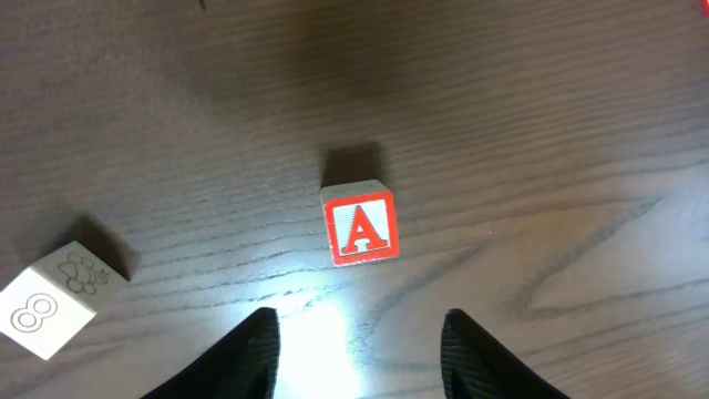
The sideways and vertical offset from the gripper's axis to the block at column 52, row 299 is 11.7 centimetres left and 2.3 centimetres down.
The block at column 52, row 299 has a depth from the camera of 13.8 centimetres.
